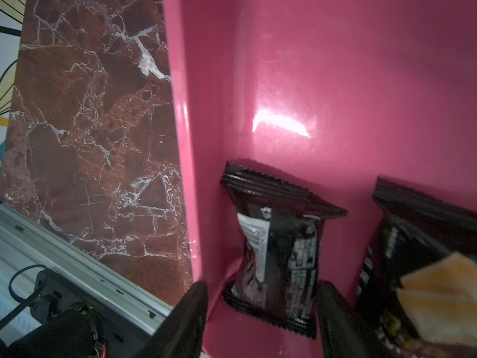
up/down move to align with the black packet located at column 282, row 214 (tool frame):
Up 3.9 cm
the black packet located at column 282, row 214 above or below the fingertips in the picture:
Above
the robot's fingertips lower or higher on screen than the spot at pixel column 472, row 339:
Higher
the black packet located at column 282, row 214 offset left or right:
Right 0.8 cm
